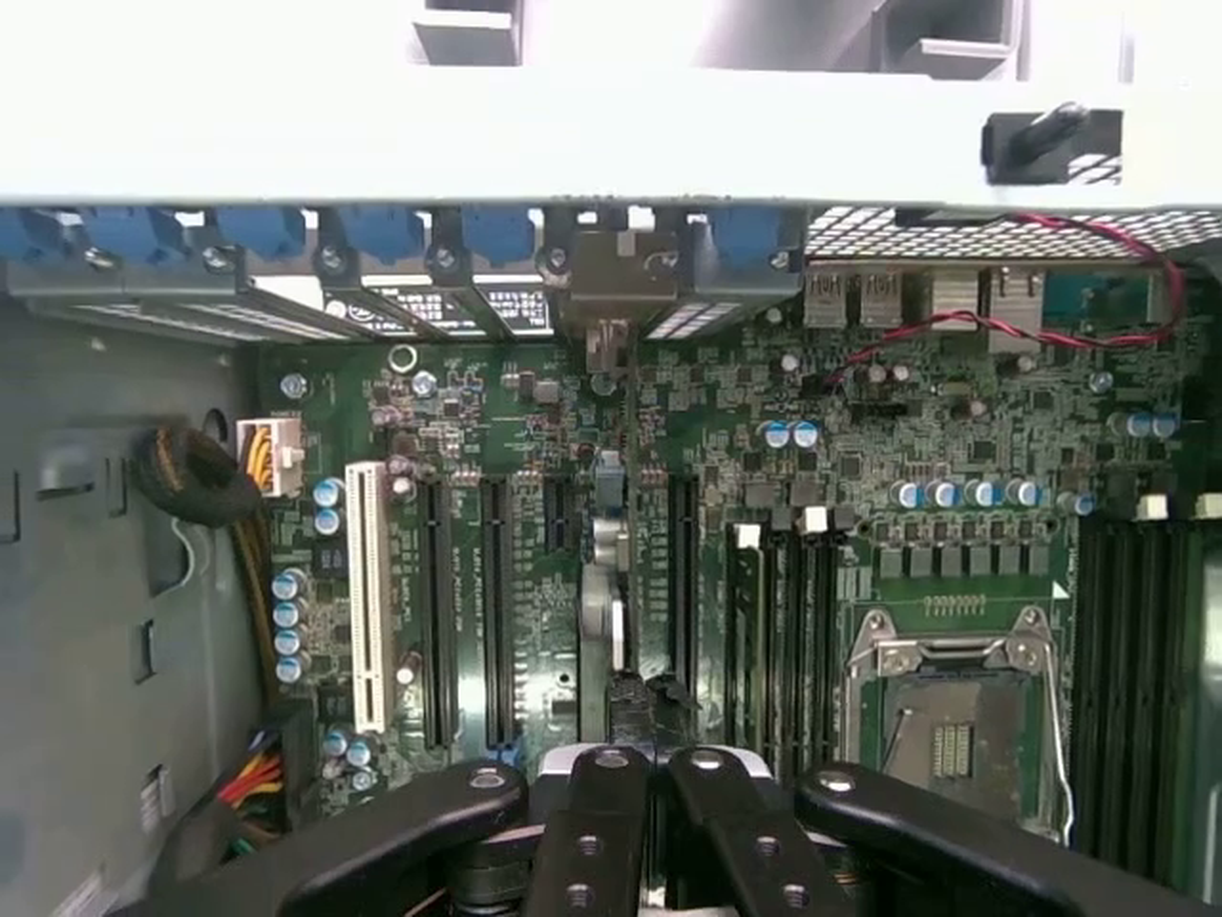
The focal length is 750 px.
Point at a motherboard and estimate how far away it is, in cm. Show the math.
Location: (749, 514)
Endpoints: (273, 530), (1078, 559)
Span in the image = sqrt((1078 - 273)^2 + (559 - 530)^2) = 806 px
Physical span ≈ 27.4 cm
Distance = focal length * physical span / span in the image = 750 * 27.4 / 806 = 25.5 cm
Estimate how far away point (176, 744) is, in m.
0.20
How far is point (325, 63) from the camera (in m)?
0.09
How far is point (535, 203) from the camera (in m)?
0.10
